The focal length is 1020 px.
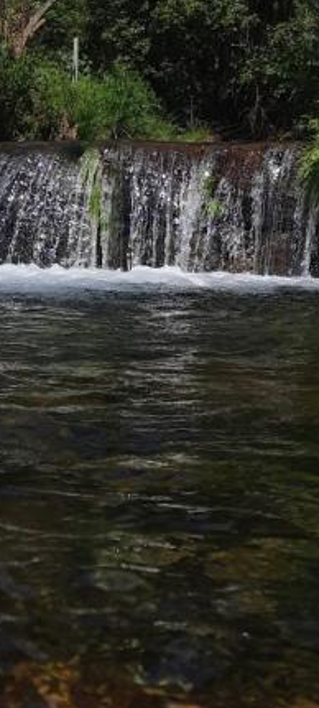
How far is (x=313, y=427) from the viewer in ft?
13.5

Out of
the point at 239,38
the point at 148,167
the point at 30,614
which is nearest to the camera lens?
the point at 30,614

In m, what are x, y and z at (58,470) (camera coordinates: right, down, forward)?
(-0.33, 0.38, 3.44)

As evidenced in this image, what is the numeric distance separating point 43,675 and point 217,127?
17.8 metres

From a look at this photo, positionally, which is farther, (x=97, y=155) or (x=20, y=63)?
(x=20, y=63)

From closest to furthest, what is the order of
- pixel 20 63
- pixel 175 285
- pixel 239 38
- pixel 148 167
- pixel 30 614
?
1. pixel 30 614
2. pixel 175 285
3. pixel 148 167
4. pixel 20 63
5. pixel 239 38

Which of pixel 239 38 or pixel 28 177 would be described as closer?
pixel 28 177

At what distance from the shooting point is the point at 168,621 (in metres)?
2.39

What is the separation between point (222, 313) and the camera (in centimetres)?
750

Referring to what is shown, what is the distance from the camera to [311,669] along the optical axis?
7.30ft

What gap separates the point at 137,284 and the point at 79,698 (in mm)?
7654

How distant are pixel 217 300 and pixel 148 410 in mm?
4085

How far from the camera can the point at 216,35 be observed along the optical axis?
60.2 ft

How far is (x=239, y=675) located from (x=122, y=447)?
163 cm

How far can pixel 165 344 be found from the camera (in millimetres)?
5999

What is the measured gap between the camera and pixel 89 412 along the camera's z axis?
13.9 ft

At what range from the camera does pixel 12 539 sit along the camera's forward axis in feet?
9.24

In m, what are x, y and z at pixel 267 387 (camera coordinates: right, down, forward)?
(0.50, 0.15, 4.86)

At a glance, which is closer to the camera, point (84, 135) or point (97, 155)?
point (97, 155)

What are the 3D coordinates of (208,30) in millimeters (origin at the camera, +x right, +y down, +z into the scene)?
(908, -5929, 18226)

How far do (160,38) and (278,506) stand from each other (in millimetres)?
16905

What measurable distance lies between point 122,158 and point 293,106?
332 inches

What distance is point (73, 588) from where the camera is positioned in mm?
2529
